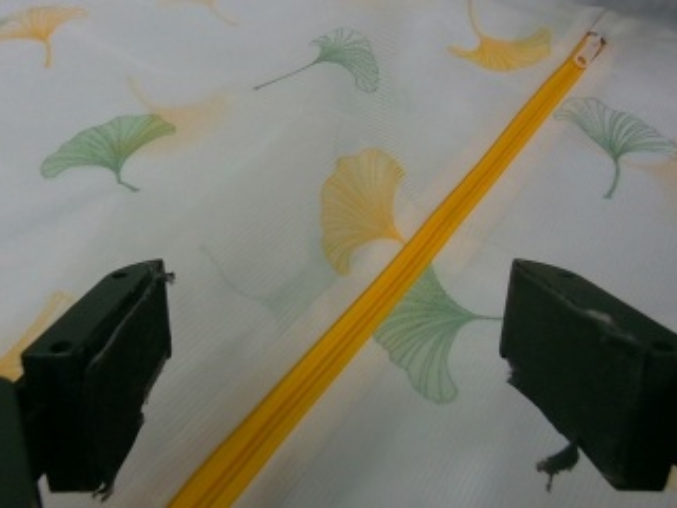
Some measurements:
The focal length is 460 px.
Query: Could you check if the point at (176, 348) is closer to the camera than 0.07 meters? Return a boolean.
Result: false
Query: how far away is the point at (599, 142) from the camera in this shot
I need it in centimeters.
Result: 21.7 centimeters
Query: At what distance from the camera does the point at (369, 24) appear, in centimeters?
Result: 26.6 centimeters
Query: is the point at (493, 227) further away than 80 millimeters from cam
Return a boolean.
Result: true
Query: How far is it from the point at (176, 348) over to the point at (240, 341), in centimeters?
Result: 2.0 centimeters
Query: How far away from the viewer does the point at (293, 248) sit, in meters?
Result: 0.165 meters
